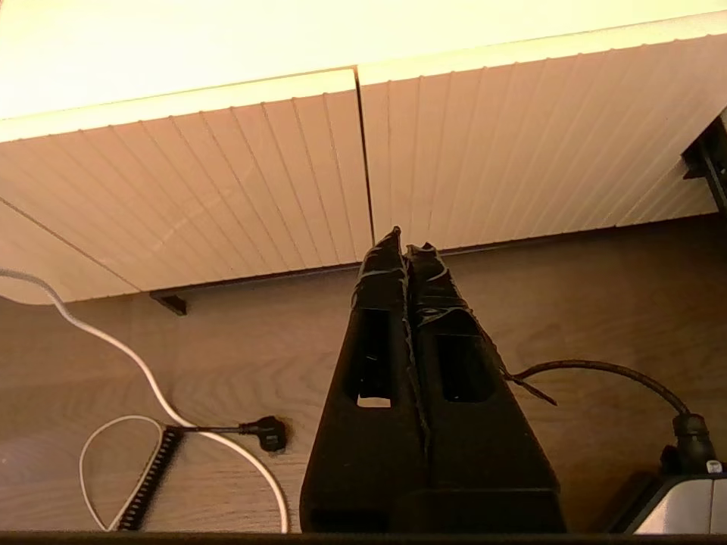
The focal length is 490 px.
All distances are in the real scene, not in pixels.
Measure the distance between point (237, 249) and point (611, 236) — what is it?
0.622 metres

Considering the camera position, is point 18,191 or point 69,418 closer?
point 18,191

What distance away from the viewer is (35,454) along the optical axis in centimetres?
84.8

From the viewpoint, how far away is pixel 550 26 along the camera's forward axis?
1.140 feet

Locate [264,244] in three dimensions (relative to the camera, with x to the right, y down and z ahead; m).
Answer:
(-0.115, -0.032, 0.573)

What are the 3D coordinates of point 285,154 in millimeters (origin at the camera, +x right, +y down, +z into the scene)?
(-64, -97, 405)

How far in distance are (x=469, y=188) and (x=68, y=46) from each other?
1.187 ft

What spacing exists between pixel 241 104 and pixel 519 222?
1.238 feet

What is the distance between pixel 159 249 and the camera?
548mm

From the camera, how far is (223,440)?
81.7 cm

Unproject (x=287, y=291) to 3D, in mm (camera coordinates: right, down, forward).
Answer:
(-139, 34, 897)

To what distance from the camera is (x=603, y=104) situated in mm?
394

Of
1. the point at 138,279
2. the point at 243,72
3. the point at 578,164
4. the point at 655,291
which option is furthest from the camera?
the point at 655,291

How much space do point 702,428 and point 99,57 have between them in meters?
0.706

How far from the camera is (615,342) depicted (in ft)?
2.529

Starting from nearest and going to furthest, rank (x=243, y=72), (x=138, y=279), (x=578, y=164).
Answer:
(x=243, y=72) < (x=578, y=164) < (x=138, y=279)

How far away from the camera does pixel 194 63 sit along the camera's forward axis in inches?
13.92

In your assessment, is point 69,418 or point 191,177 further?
point 69,418

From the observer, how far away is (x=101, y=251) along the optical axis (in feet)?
1.764

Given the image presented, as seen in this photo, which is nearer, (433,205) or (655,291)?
(433,205)

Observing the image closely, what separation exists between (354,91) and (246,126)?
0.279 ft

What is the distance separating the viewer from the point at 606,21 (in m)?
0.346

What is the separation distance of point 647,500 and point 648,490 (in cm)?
2.1
